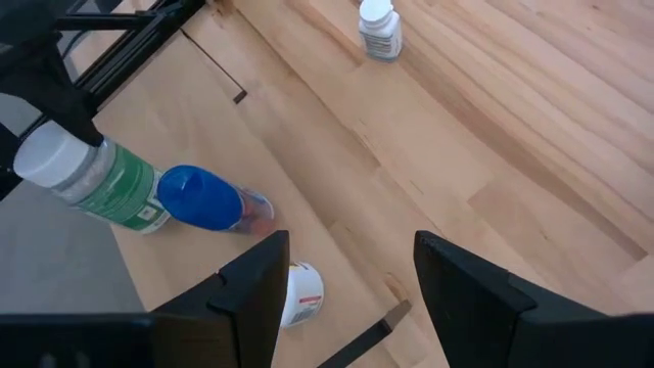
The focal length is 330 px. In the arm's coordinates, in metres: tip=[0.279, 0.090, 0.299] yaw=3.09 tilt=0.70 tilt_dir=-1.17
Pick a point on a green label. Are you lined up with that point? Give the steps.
Green label: at (121, 200)
Spot straight below the gripper: (423, 265)
Gap right in the picture ~ -0.229 m
Gap up in the picture ~ 0.049 m
Picture right, in the arm's axes = (cos(yaw), sin(yaw)) = (cos(3.09), sin(3.09)) = (-0.999, 0.052)
Picture up, in the arm's axes = (-sin(yaw), cos(yaw)) = (-0.052, -0.999)
Move = gap right * picture right + gap up * picture up = -0.229 * (-0.999, 0.052) + 0.049 * (-0.052, -0.999) = (0.226, -0.061) m
Goal = tip + move = (0.279, 0.090) + (0.226, -0.061) = (0.505, 0.029) m
Distance to move = sqrt(0.226**2 + (-0.061)**2) = 0.234 m
Lined up (within 0.02 m)? 0.234 >= 0.02, so no
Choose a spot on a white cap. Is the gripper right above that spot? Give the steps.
White cap: at (51, 154)
Spot straight below the gripper: (423, 265)
Gap right in the picture ~ -0.228 m
Gap up in the picture ~ 0.069 m
Picture right, in the arm's axes = (cos(yaw), sin(yaw)) = (cos(3.09), sin(3.09)) = (-0.999, 0.052)
Picture up, in the arm's axes = (-sin(yaw), cos(yaw)) = (-0.052, -0.999)
Move = gap right * picture right + gap up * picture up = -0.228 * (-0.999, 0.052) + 0.069 * (-0.052, -0.999) = (0.224, -0.081) m
Goal = tip + move = (0.279, 0.090) + (0.224, -0.081) = (0.503, 0.009) m
Distance to move = sqrt(0.224**2 + (-0.081)**2) = 0.238 m
Lined up (within 0.02 m)? 0.238 >= 0.02, so no
